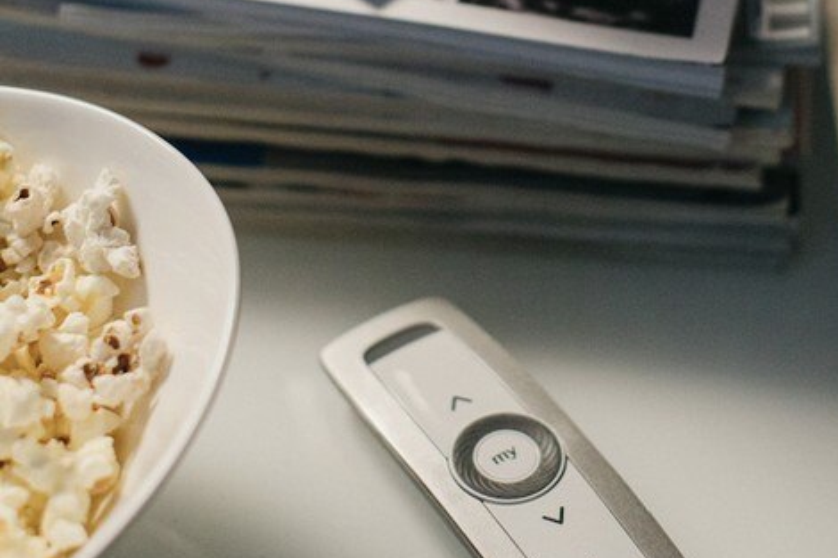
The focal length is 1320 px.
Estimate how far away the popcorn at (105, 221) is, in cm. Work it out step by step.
Edge pixels: (101, 174), (132, 282)
True span ~ 3.5 cm
Apparent span = sqrt((132 - 101)**2 + (282 - 174)**2) = 112 px
Distance from the camera = focal length * true span / apparent span = 1320 * 3.5 / 112 = 41.2 cm
